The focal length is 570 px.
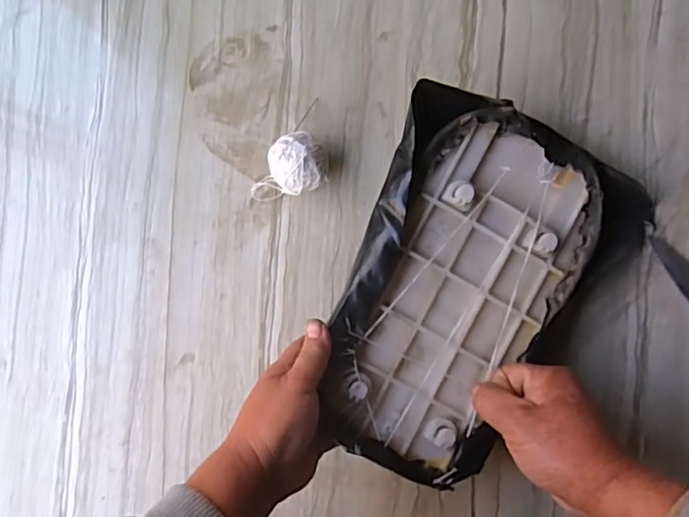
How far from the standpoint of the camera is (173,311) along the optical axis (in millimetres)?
525

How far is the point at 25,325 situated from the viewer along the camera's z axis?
0.539 m

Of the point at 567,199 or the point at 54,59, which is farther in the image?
the point at 54,59

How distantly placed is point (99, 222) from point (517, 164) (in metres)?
0.384

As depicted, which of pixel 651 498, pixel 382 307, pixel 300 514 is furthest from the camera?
pixel 300 514

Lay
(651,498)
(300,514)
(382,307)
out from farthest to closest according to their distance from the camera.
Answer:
(300,514)
(382,307)
(651,498)

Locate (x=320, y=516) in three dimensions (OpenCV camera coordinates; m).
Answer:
(-0.022, 0.229, 0.503)

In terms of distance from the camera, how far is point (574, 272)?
1.509ft

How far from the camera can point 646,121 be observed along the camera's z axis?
489mm

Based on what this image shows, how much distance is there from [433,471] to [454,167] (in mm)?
235

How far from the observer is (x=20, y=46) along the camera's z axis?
551 millimetres

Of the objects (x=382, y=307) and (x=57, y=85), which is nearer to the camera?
(x=382, y=307)

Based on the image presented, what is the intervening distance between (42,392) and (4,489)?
0.104m

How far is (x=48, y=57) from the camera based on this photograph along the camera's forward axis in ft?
1.805

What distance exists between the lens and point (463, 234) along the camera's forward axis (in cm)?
44.6

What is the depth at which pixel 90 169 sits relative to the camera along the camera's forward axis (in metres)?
0.538

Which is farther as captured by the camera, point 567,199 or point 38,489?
point 38,489

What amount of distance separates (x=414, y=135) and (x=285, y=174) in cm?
11.3

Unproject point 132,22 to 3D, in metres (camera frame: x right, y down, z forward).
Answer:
(-0.208, -0.232, 0.543)

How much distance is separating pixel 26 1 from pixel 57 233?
0.787 ft

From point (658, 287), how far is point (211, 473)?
1.260 feet

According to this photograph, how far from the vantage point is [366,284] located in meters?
0.431

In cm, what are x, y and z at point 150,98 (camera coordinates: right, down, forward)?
(-18.8, -15.5, 53.7)
